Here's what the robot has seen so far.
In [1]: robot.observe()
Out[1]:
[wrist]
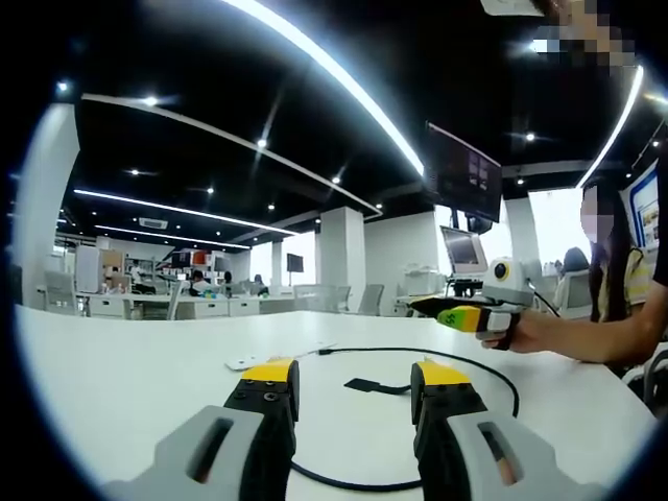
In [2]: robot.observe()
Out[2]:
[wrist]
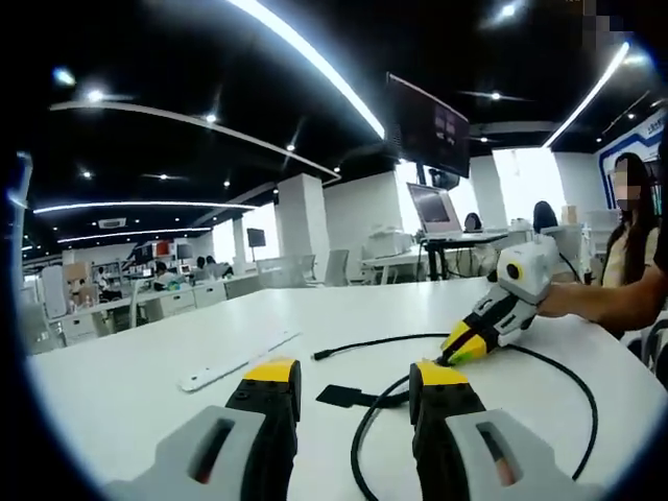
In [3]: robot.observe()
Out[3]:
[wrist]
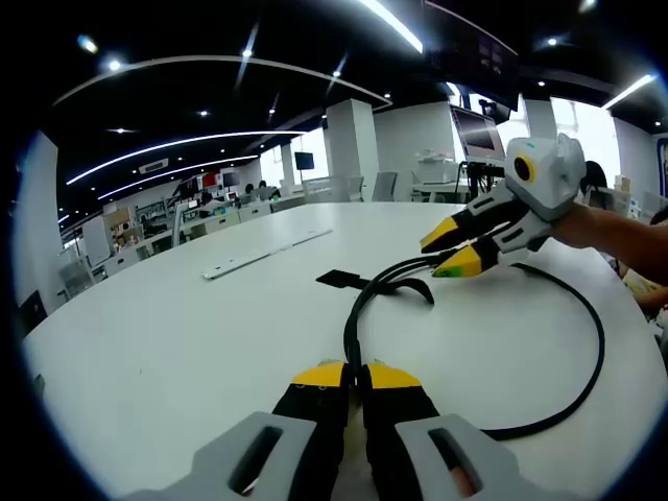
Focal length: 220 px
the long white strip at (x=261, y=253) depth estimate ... 0.39 metres
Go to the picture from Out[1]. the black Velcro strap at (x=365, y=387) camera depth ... 0.28 metres
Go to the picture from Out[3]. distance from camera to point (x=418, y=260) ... 0.26 metres
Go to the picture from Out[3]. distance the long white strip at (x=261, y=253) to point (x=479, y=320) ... 0.36 metres
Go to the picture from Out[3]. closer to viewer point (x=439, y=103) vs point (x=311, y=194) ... point (x=311, y=194)
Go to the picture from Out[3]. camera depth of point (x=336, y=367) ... 0.10 metres
